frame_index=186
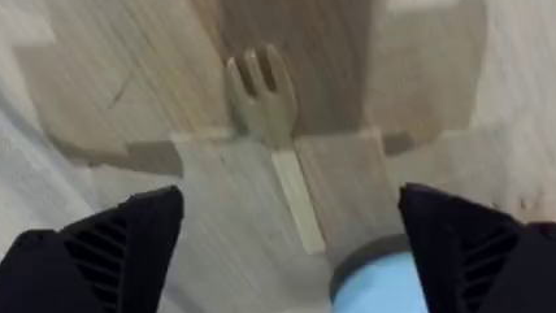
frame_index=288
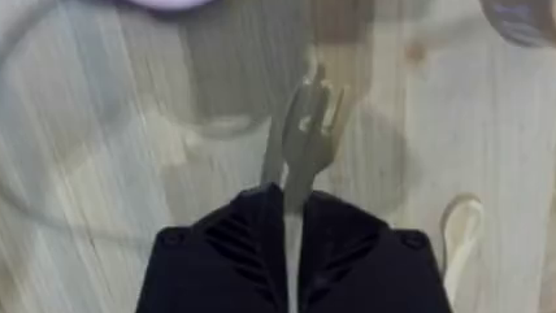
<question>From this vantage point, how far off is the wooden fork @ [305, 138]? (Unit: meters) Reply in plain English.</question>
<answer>The range from the camera to the wooden fork @ [305, 138] is 0.197 m.</answer>
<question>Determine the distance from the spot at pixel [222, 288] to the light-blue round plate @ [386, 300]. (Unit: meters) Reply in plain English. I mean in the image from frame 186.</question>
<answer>The distance separating the spot at pixel [222, 288] and the light-blue round plate @ [386, 300] is roughly 0.093 m.</answer>
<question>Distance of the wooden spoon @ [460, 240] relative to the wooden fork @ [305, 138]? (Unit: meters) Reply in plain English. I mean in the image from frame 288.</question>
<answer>The vector from the wooden fork @ [305, 138] to the wooden spoon @ [460, 240] has a length of 0.153 m.</answer>
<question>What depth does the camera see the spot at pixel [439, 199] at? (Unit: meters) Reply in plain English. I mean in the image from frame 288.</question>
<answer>As far as I can tell, the spot at pixel [439, 199] is 0.282 m from the camera.</answer>
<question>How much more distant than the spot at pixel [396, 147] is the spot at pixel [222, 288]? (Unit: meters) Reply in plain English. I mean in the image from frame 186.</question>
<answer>The depth of the spot at pixel [222, 288] exceeds that of the spot at pixel [396, 147] by 0.043 m.</answer>
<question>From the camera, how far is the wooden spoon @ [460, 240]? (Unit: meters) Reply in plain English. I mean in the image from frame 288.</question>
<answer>In camera coordinates, the wooden spoon @ [460, 240] has a depth of 0.294 m.</answer>
